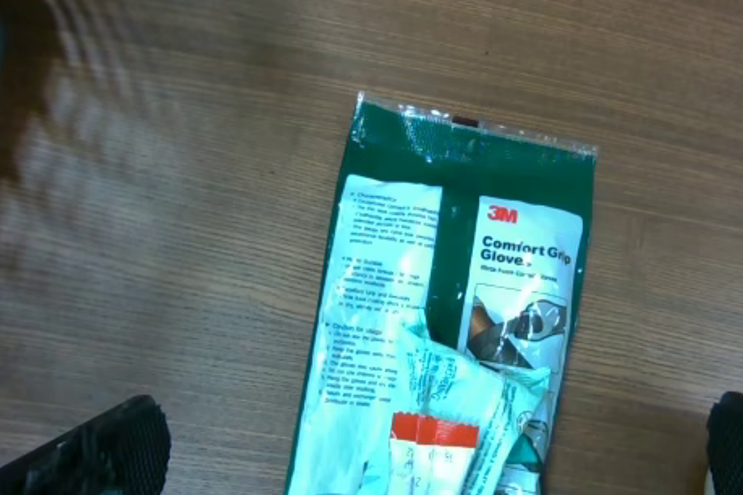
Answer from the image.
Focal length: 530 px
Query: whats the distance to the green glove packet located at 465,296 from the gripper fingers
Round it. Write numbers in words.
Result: seventeen centimetres
